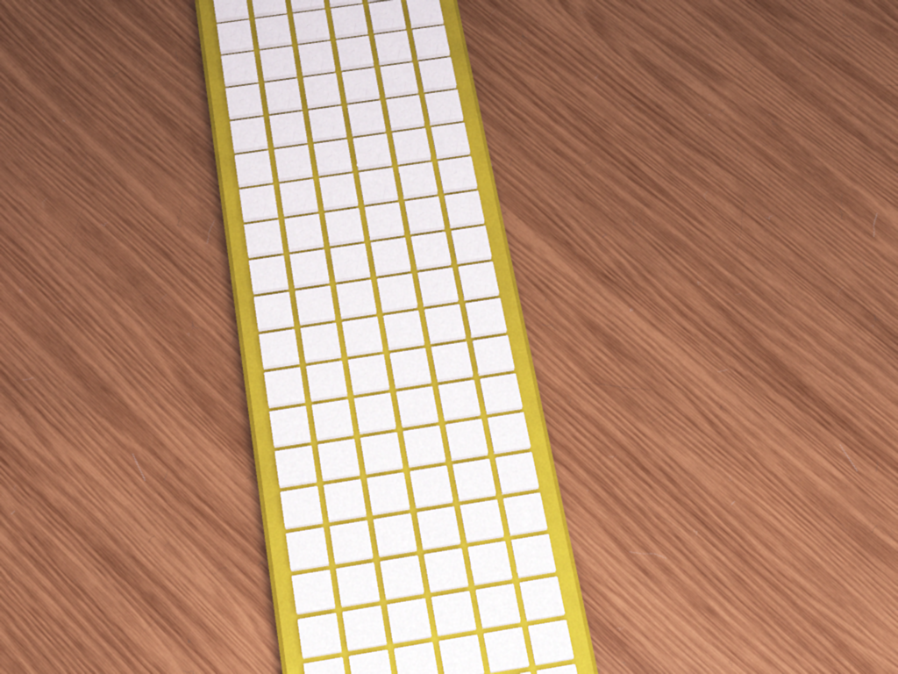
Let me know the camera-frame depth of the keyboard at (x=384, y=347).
73.4cm
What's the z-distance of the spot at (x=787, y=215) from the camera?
78.0cm
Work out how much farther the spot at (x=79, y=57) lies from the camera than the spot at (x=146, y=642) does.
12.1cm
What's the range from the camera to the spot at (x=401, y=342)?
73.2cm
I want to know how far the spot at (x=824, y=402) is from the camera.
74.0cm
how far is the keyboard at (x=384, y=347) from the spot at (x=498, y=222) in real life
8.3cm
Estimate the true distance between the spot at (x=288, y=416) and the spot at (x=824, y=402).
24.4cm
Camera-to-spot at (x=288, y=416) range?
71.6cm
